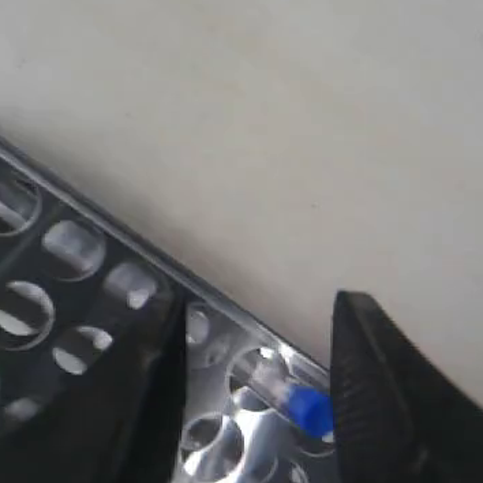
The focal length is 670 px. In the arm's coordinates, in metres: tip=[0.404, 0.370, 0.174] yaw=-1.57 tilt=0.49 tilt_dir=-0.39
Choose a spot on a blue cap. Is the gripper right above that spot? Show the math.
Blue cap: at (309, 407)
Going straight down, the gripper lands at: (194, 283)
Gap right in the image ≈ 0.030 m
Gap up in the image ≈ -0.032 m
Image right, in the arm's axes = (cos(yaw), sin(yaw)) = (cos(-1.57), sin(-1.57)) = (0.001, -1.000)
Image up, in the arm's axes = (-sin(yaw), cos(yaw)) = (1.000, 0.001)
Move = gap right × image right + gap up × image up = 0.030 × (0.001, -1.000) + (-0.032) × (1.000, 0.001) = (-0.032, -0.030) m
Goal = tip + move = (0.404, 0.370) + (-0.032, -0.030) = (0.372, 0.340) m
Length of the move = √((-0.032)² + (-0.030)²) = 0.044 m
Lined up (within 0.02 m)? 0.044 ≥ 0.02, so no
